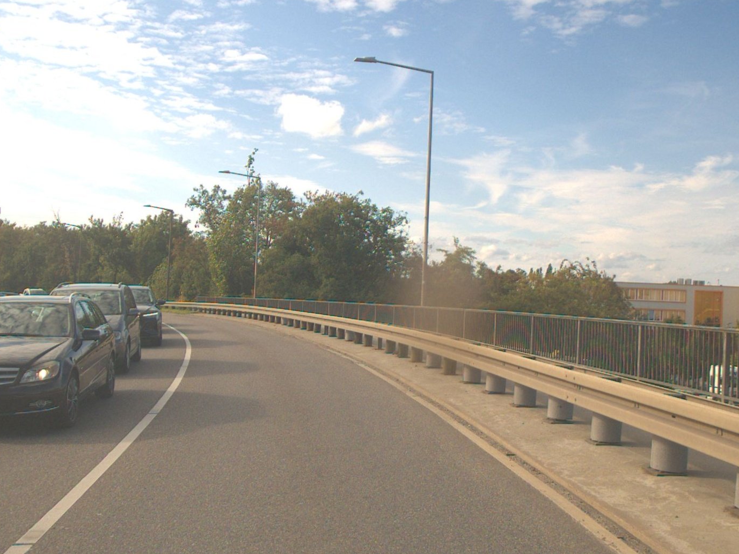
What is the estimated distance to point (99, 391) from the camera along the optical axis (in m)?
11.8

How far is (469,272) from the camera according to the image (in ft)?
215

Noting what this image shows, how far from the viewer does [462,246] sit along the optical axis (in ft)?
239

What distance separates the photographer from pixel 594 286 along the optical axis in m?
63.7

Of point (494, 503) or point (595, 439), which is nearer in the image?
point (494, 503)

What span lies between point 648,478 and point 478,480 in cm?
133

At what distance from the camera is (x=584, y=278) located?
6925 cm

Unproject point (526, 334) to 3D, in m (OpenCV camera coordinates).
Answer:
(3.45, 1.20, 19.16)

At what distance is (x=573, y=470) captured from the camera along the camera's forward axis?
23.5ft

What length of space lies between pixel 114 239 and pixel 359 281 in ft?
103

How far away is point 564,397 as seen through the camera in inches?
341

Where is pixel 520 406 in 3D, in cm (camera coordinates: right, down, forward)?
(189, 154, 1085)

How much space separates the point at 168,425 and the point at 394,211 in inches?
2024

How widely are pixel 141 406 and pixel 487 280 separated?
58335mm

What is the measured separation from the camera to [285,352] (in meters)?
21.7

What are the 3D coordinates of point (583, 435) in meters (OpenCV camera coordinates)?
(2.13, 1.51, 8.69)

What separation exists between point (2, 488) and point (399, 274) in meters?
51.0

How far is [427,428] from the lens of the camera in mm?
9775

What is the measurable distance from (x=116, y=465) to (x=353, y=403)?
471 centimetres

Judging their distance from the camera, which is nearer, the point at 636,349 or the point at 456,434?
the point at 456,434

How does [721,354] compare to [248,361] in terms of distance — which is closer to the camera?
[721,354]

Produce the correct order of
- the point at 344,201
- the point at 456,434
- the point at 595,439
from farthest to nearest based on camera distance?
1. the point at 344,201
2. the point at 456,434
3. the point at 595,439

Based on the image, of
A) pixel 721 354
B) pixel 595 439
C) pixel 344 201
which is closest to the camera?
pixel 595 439
